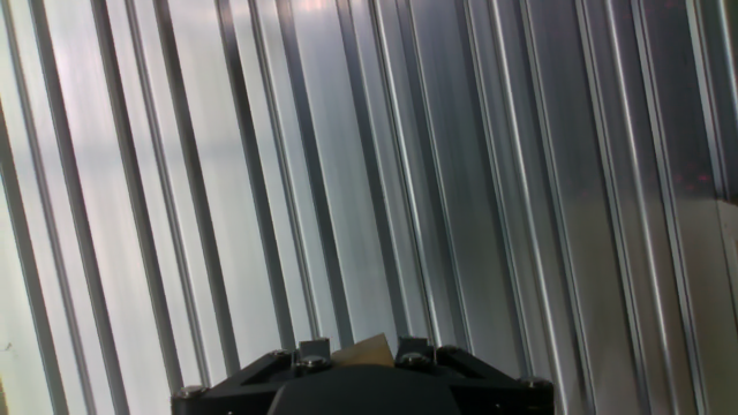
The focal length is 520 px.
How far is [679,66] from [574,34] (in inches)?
3.10

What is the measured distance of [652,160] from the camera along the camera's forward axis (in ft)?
1.211

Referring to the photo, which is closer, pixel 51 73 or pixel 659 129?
pixel 51 73

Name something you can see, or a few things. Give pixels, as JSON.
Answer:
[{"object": "small tan wooden cube", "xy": [371, 348]}]

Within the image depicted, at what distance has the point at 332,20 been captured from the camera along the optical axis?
1.162ft

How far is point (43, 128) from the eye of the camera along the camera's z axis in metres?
0.346

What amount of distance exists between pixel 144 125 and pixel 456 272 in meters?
0.234

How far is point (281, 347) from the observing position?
357 mm

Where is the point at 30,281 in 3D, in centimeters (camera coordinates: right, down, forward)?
(-22.8, 5.3, 34.8)

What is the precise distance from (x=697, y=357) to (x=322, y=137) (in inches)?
12.16

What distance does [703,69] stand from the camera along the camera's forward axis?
369mm

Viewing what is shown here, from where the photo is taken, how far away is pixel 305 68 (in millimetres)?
354

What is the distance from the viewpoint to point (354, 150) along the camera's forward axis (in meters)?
0.357

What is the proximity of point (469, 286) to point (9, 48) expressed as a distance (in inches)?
13.65

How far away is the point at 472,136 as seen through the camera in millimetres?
361

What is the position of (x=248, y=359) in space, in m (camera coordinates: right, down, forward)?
(-0.085, 0.107, 0.357)
